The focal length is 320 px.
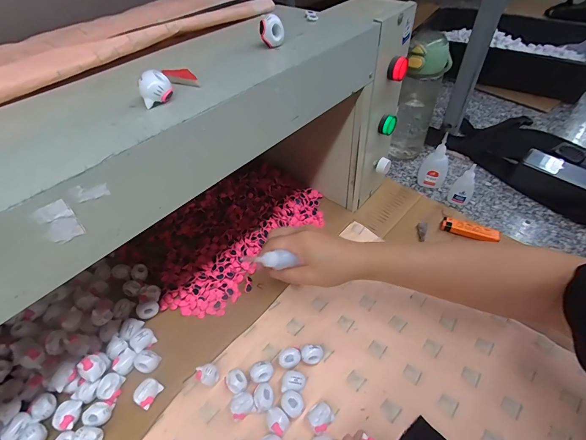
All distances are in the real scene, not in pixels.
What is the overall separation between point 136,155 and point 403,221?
0.42 metres

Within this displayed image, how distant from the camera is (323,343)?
387 millimetres

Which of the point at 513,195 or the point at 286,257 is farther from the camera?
the point at 513,195

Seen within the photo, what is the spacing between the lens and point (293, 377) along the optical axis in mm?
342

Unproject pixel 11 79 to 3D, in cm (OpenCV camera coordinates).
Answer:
(-21.1, -10.5, 23.9)

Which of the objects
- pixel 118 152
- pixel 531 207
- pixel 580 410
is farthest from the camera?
pixel 531 207

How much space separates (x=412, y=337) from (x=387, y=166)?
246 millimetres

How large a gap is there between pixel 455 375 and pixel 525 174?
363mm

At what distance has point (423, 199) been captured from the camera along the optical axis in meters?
0.54

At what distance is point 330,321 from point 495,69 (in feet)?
2.29

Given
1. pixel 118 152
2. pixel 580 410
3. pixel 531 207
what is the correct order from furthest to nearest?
pixel 531 207, pixel 580 410, pixel 118 152

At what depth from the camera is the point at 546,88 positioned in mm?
740

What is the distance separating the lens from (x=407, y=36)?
38.5cm

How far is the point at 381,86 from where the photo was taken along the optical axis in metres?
0.40

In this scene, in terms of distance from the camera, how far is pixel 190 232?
0.49 meters

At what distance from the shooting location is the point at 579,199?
18.98 inches

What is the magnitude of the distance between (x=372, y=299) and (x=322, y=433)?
6.44 inches

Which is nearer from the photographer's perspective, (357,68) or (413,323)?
(357,68)

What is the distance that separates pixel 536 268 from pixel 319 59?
0.29 m

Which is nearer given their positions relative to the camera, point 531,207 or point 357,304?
point 357,304

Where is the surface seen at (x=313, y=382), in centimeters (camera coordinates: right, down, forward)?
(2.3, 17.6, 34.7)

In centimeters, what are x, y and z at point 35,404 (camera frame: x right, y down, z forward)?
(-25.8, 18.5, 32.0)

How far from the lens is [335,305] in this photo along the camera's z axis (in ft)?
1.37
